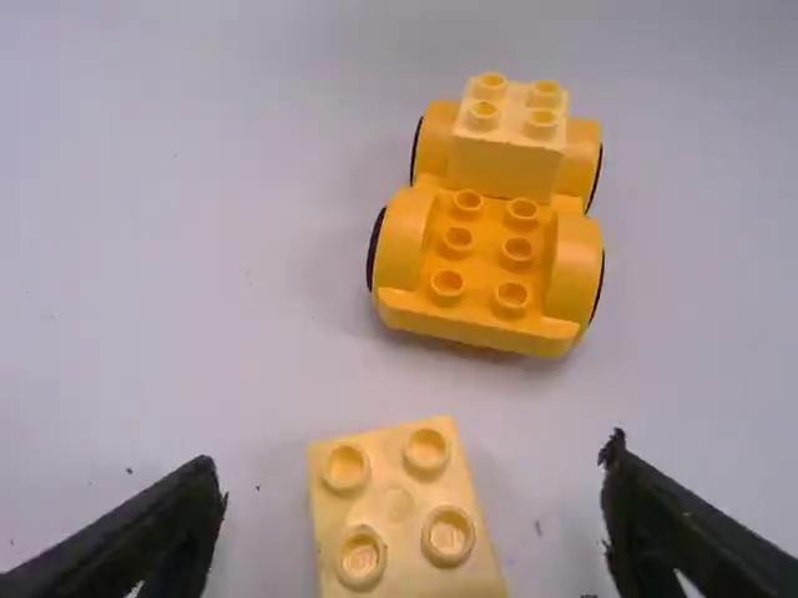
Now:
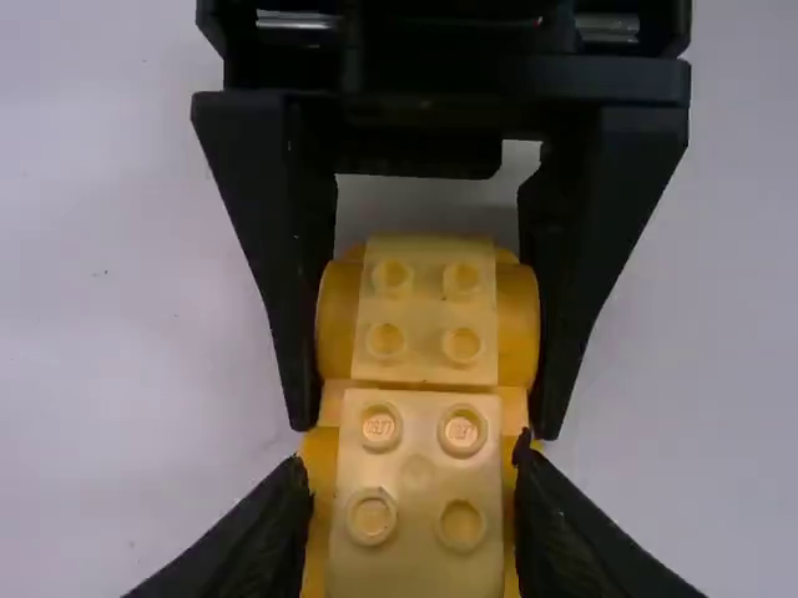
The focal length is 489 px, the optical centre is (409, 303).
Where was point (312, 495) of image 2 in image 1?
on the gripper
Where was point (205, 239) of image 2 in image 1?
[343, 108]
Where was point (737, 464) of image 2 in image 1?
[776, 316]
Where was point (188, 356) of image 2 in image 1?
[319, 172]
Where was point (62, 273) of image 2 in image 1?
[228, 110]
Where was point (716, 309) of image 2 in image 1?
[768, 217]
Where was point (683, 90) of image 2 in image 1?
moved
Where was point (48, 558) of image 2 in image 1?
[187, 269]
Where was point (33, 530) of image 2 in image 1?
[178, 251]
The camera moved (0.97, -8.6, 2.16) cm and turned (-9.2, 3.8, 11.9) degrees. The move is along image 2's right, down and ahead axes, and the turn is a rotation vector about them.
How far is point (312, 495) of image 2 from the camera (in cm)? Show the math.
In image 1: it moves with the camera, so can't triangulate
Estimated depth ~ 9.7 cm
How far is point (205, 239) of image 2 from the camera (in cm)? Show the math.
In image 1: (343, 108)
Lens distortion: small
Without the rotation = (343, 108) rotated by (9.2, -3.8, -11.9) degrees = (252, 30)
Shift in y = 30 - 239 = -209 px
Pixels from centre = 30 - 303 = -273 px
Depth = (focal length * move down - pixels from centre * move ahead) / shift = (489 * (-8.6) - (-273) * 2.16) / (-209) = (-4205.4 - (-589.68)) / (-209) = -3615.72 / (-209) = 17.3 cm
